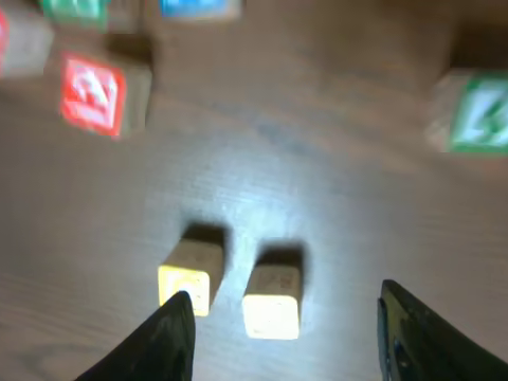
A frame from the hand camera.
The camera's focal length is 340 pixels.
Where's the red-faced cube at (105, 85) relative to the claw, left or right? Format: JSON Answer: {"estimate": "left"}
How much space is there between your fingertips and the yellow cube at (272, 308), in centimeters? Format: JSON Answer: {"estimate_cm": 10}
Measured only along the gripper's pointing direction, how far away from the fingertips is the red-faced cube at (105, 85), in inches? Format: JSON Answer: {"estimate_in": 4}
